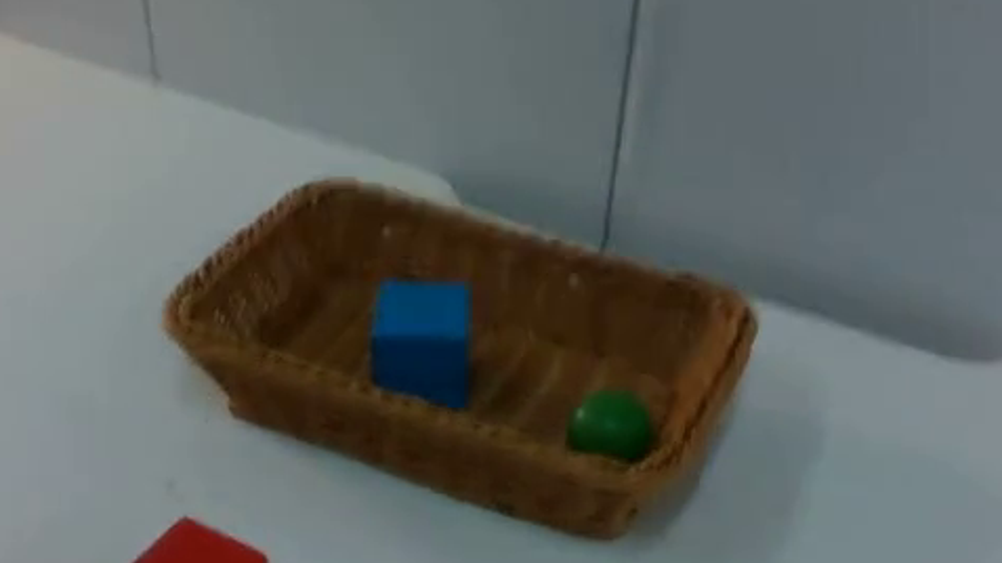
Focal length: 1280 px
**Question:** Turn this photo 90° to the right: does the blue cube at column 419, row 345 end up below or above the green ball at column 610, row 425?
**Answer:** above

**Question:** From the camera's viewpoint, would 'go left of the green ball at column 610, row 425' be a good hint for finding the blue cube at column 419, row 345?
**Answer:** yes

